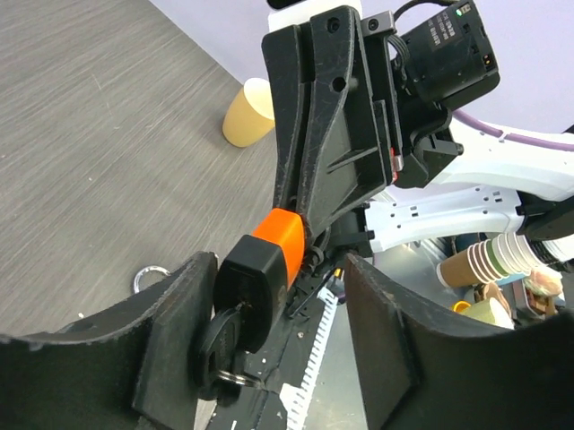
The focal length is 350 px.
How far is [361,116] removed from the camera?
0.195 metres

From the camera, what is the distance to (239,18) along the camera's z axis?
0.659 m

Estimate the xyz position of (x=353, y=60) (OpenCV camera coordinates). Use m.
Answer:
(0.035, -0.083, 0.185)

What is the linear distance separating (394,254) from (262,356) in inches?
15.89

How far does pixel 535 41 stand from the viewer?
551 millimetres

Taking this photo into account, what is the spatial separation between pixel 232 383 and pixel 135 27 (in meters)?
0.671

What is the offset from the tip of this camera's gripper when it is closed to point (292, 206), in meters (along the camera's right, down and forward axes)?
(0.006, -0.023, 0.013)

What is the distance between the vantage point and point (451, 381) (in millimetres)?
56

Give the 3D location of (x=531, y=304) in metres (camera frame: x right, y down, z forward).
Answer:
(2.086, 0.748, 2.982)

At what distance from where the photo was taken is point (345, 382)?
1.809 feet

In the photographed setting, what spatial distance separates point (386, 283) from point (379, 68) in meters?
0.140

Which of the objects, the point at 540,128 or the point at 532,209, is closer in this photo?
the point at 532,209

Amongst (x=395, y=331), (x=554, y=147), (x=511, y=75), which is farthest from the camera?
(x=511, y=75)

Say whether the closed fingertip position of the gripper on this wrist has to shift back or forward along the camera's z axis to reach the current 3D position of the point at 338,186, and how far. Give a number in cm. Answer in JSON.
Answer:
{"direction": "forward", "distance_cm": 3.1}

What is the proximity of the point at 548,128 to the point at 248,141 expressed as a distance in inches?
21.40

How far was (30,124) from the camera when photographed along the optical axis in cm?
43.5

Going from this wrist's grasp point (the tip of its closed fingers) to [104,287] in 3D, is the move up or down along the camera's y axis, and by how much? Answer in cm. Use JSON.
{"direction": "down", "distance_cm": 6.4}

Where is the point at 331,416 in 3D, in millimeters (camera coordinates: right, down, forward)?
(64, 292, 512)

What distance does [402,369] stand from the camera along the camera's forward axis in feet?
0.250

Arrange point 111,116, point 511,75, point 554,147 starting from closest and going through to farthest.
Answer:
point 554,147
point 111,116
point 511,75

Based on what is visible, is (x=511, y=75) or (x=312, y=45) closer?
(x=312, y=45)

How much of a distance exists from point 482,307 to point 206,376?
0.715 m

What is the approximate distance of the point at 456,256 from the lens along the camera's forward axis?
81.1 cm

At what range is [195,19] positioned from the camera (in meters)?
0.682

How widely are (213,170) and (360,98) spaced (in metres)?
0.417

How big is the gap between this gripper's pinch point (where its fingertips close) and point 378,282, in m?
0.054
